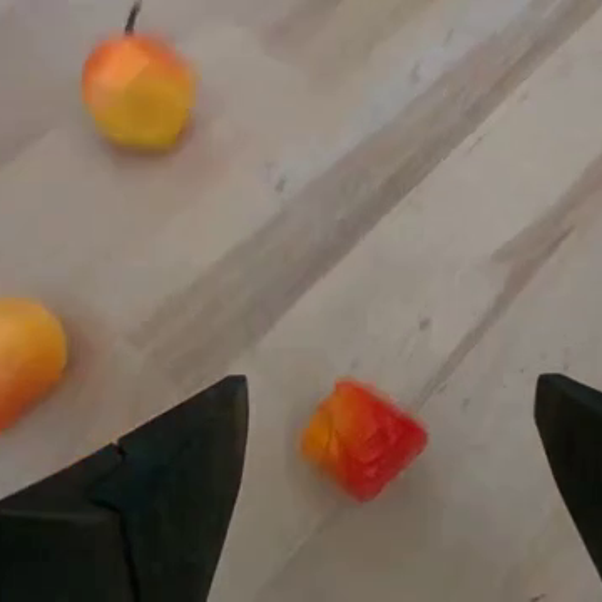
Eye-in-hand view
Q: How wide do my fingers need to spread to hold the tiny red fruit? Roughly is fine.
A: 25 millimeters
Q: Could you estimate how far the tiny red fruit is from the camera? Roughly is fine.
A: 125 millimeters
